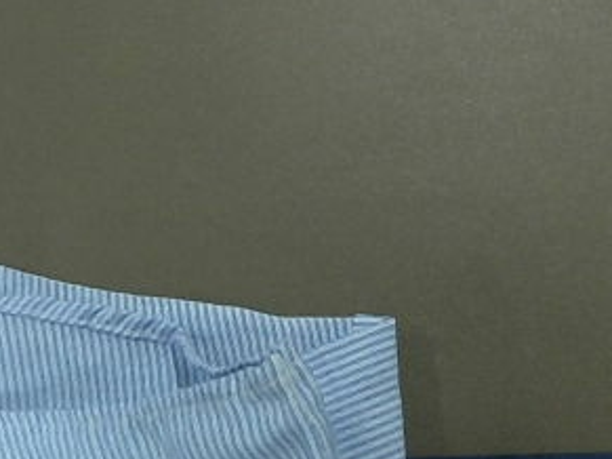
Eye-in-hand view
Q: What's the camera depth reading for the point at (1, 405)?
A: 281 mm
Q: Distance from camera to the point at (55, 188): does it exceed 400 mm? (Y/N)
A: N
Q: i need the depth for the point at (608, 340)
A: 280 mm
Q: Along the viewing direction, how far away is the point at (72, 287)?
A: 288 mm
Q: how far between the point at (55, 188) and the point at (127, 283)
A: 37 mm
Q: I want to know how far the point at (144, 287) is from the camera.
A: 288 mm
